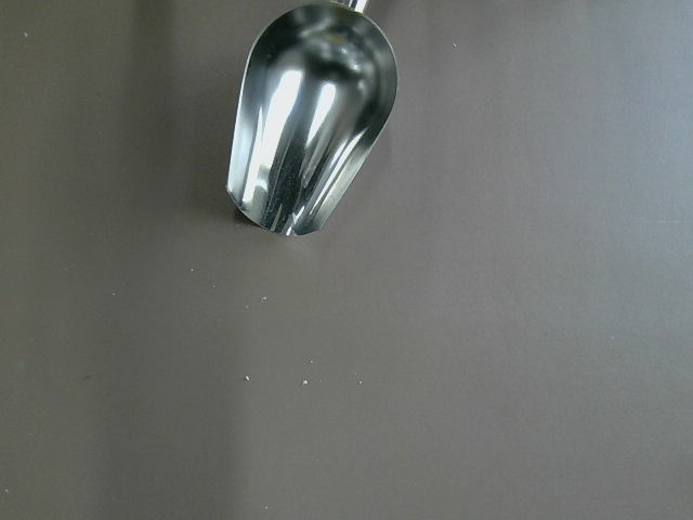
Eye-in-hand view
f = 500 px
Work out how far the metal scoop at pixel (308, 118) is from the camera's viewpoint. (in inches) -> 13.0 inches
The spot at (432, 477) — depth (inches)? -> 13.6 inches
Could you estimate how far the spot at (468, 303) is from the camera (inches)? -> 13.9 inches
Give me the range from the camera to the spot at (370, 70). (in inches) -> 12.8 inches
